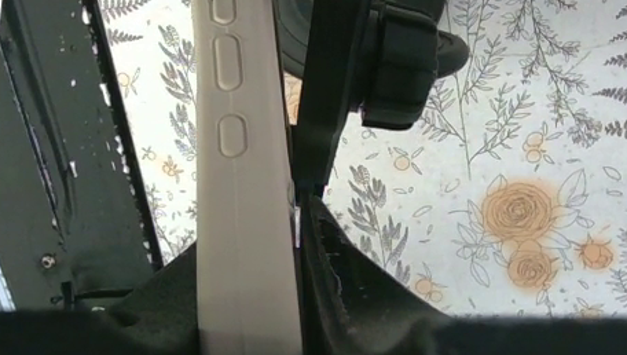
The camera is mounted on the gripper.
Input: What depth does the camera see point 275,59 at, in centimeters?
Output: 9.3 centimeters
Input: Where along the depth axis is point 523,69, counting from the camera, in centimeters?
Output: 33.3 centimeters
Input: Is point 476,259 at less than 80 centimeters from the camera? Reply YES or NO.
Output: YES
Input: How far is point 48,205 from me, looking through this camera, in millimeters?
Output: 399 millimeters
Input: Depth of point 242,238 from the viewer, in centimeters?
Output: 7.9 centimeters
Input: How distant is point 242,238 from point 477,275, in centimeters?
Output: 33.8 centimeters
